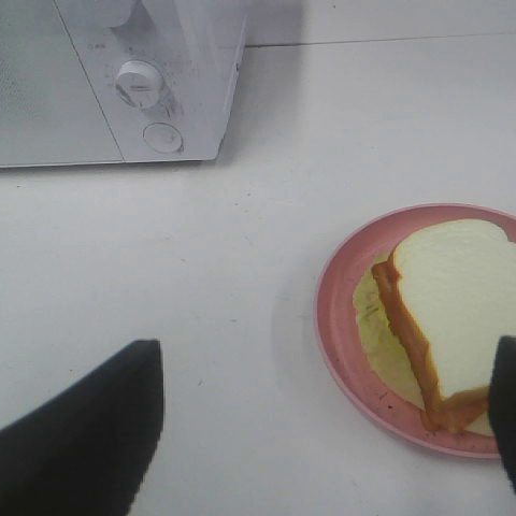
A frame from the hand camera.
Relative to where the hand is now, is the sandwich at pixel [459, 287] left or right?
right
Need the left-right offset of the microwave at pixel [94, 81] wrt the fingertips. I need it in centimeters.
left: 19.2 cm
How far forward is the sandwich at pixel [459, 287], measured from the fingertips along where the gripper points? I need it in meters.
0.234 m
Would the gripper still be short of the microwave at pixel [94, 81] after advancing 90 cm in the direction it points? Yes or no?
no
